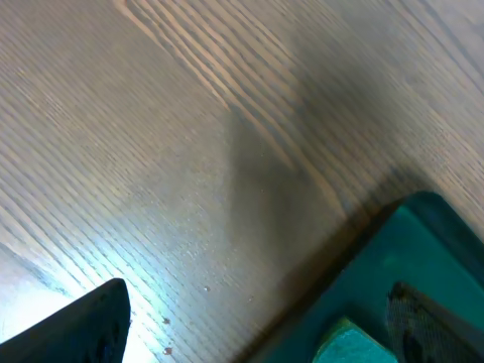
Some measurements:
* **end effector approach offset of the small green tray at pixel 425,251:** 159 mm.
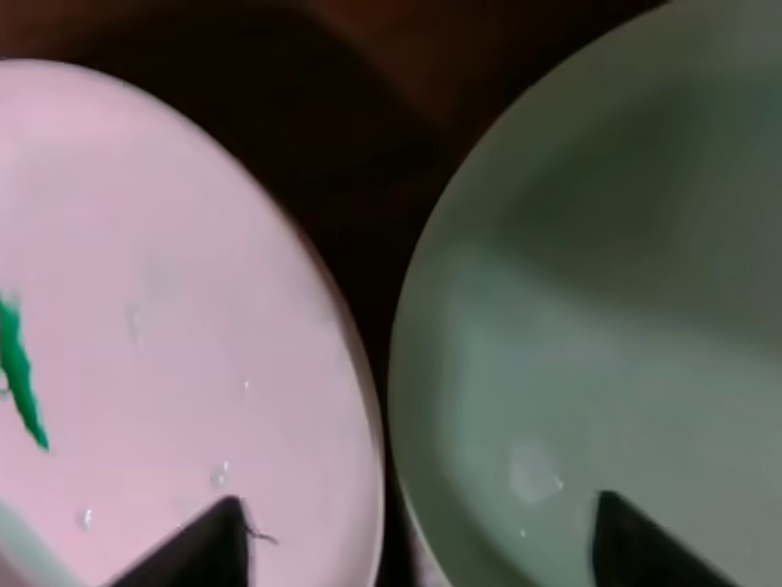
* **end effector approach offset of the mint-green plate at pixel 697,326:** 64 mm.
